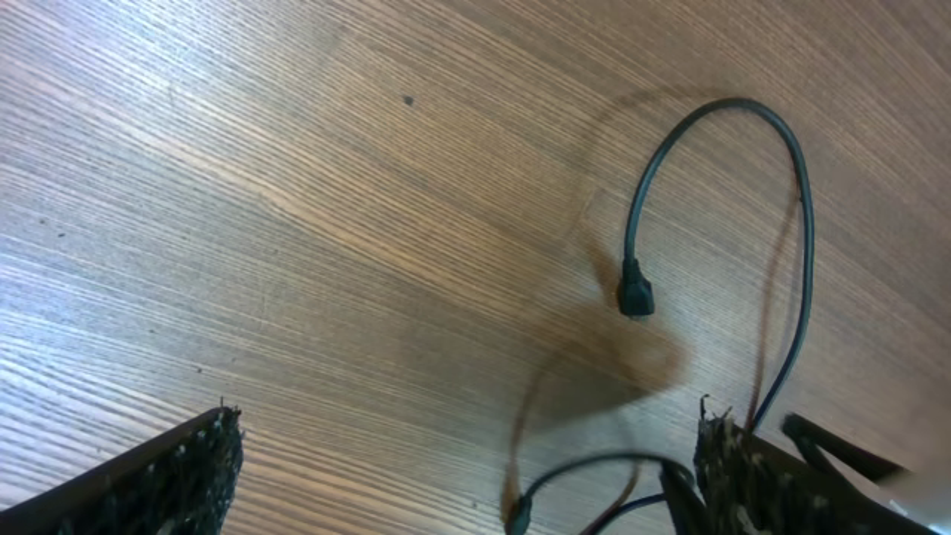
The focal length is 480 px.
whats the distance to the plug @ (635, 294) from the gripper fingers
Use inches. Answer in JSON.
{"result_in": 9.4}
